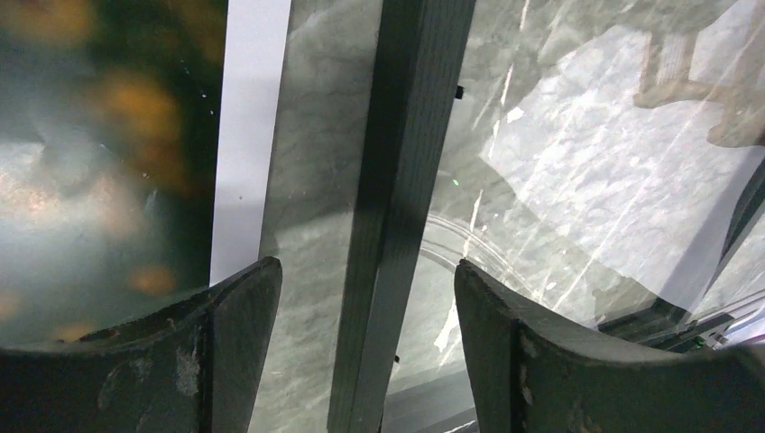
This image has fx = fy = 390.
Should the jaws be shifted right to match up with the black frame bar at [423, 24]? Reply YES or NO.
YES

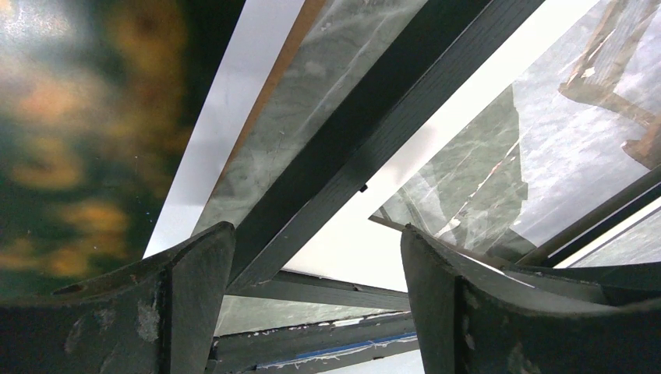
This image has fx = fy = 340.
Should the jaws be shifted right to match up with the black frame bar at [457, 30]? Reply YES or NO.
YES

